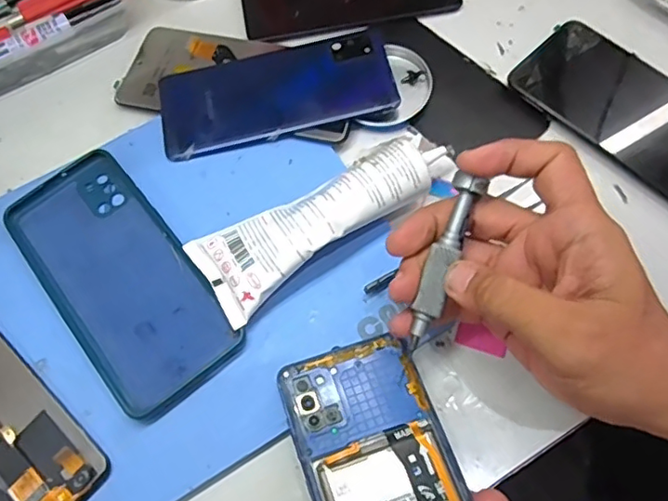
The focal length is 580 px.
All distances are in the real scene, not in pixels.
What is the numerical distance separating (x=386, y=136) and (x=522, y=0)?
0.504 ft

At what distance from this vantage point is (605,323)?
9.23 inches

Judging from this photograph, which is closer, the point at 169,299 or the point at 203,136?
the point at 169,299

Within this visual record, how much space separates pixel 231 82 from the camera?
391 mm

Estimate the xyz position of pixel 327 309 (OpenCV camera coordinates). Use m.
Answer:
(-0.004, 0.034, 0.329)

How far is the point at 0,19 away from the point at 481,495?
1.426 ft

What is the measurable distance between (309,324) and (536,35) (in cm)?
26.2

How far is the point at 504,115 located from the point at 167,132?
0.22 meters

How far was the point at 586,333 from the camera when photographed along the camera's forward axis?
0.23 metres

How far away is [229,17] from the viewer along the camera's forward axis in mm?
420

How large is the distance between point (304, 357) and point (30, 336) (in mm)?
158

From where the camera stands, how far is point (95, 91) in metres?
0.41

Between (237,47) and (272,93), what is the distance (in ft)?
0.17

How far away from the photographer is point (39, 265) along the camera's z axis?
34.0 cm

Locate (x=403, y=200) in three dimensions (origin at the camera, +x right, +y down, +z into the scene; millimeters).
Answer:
(39, -28, 328)

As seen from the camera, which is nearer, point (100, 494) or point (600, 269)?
point (600, 269)

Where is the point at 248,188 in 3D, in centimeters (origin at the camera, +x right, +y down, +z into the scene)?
(-5.4, -3.9, 36.4)

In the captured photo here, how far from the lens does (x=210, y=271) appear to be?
12.67 inches

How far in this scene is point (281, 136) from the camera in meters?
0.37

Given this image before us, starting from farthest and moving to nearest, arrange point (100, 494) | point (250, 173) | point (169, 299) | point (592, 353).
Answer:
point (250, 173) > point (169, 299) > point (100, 494) > point (592, 353)

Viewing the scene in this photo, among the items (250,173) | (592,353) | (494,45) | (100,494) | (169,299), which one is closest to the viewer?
(592,353)

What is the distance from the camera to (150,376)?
12.33 inches
